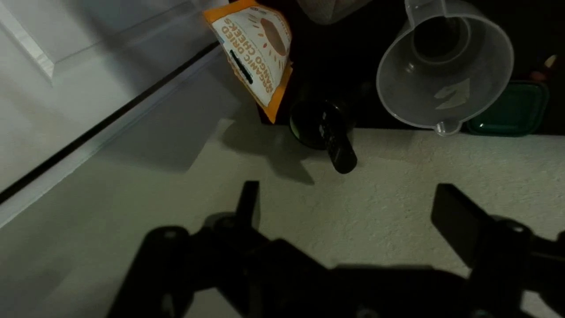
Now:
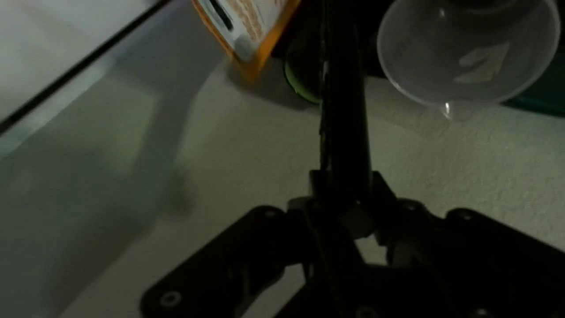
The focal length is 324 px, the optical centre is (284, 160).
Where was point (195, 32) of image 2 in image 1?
[182, 113]
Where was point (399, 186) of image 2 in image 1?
[410, 205]
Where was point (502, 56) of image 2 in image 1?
[468, 84]
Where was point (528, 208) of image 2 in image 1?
[522, 203]
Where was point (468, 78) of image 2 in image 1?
[447, 104]
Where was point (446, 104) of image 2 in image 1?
[437, 125]
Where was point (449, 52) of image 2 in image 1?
[425, 90]
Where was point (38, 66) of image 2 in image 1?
[22, 154]
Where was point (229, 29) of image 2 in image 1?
[250, 82]
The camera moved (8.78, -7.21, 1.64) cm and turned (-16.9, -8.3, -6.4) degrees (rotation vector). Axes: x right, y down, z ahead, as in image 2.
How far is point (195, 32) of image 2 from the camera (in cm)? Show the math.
Match in image 1: (182, 113)
Lens distortion: small
Corrected for the turn = (182, 113) rotated by (16.9, 8.3, 6.4) degrees = (236, 2)
Disparity in x = 236 − 195 = 41 px
Pixels from centre = 236 − 284 = -48 px
Depth = (focal length × move right − pixels from centre × move ahead) ÷ disparity = (324 × 8.78 − (-48) × 1.64) ÷ 41 = (2844.72 − (-78.72)) ÷ 41 = 2923.44 ÷ 41 = 71.3 cm
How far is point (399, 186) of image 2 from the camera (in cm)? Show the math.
Match in image 1: (410, 205)
Lens distortion: small
Corrected for the turn = (410, 205) rotated by (16.9, 8.3, 6.4) degrees = (466, 126)
Disparity in x = 466 − 399 = 67 px
Pixels from centre = 466 − 284 = 182 px
Depth = (focal length × move right − pixels from centre × move ahead) ÷ disparity = (324 × 8.78 − 182 × 1.64) ÷ 67 = (2844.72 − 298.48) ÷ 67 = 2546.24 ÷ 67 = 38.0 cm
